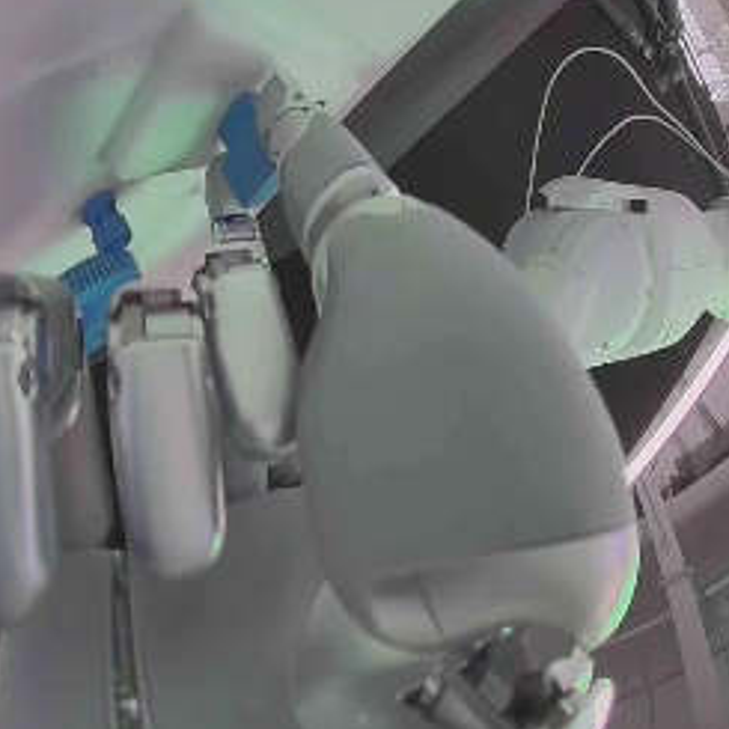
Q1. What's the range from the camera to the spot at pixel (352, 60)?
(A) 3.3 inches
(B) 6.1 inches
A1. (B)

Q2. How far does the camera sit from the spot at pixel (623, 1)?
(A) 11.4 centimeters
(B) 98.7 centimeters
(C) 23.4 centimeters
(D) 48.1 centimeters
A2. (D)

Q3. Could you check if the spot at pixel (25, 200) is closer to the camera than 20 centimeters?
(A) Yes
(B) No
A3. (A)

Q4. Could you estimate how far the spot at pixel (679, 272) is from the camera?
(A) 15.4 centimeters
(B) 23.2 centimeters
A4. (B)

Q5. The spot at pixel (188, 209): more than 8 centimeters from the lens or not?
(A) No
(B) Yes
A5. (B)

